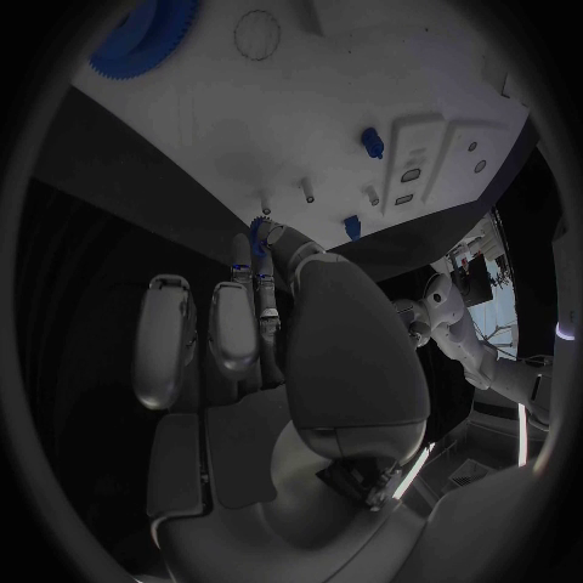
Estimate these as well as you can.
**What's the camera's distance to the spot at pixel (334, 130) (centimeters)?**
9.8

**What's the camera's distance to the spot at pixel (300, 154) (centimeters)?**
11.4

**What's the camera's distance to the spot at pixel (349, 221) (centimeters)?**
20.0

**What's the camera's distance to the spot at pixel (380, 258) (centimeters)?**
36.8

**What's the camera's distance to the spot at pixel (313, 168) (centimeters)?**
12.8

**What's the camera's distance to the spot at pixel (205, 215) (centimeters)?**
15.4

